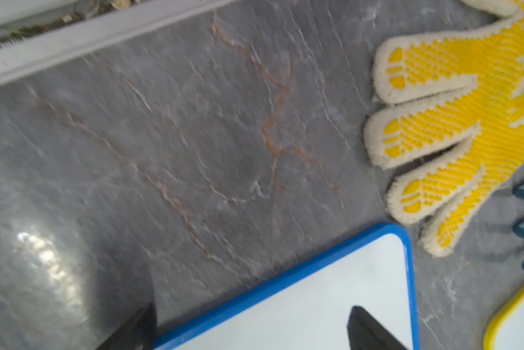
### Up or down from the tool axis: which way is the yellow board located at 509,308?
down

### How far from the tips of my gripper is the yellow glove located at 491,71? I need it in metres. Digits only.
0.204

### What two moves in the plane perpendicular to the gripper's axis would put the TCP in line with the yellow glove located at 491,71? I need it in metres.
right: 0.156, up: 0.088

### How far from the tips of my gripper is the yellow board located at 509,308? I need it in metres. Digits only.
0.266

